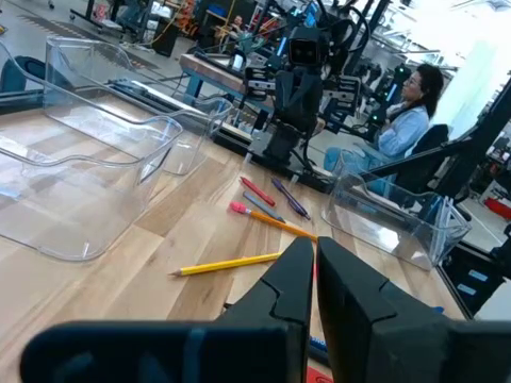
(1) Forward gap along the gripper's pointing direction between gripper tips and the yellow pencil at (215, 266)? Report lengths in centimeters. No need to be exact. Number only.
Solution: 22
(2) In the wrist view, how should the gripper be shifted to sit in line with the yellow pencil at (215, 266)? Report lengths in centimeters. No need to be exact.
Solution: left by 9; down by 14
